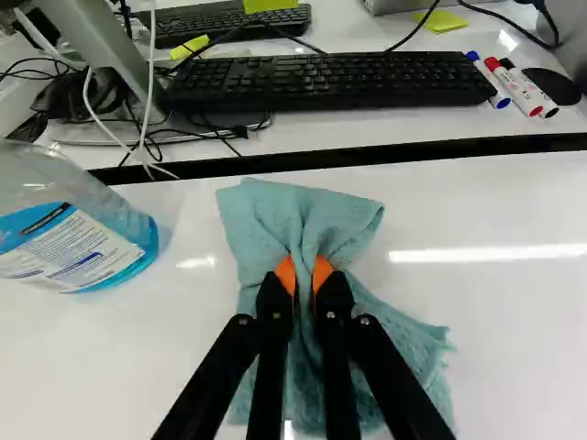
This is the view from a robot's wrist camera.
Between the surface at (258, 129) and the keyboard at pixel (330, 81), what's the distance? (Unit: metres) The distance separating the surface at (258, 129) and the keyboard at pixel (330, 81) is roughly 0.114 m.
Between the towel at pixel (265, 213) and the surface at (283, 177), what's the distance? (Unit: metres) The distance separating the towel at pixel (265, 213) and the surface at (283, 177) is roughly 0.105 m.
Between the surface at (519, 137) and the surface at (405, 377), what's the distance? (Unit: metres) The distance separating the surface at (519, 137) and the surface at (405, 377) is roughly 0.335 m.
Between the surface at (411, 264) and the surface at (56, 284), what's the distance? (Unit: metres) The distance separating the surface at (411, 264) and the surface at (56, 284) is roughly 0.313 m.
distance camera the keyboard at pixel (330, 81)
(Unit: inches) Looking through the camera, the keyboard at pixel (330, 81) is about 11.3 in away.
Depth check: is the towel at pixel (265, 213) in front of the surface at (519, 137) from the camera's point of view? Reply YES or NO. YES
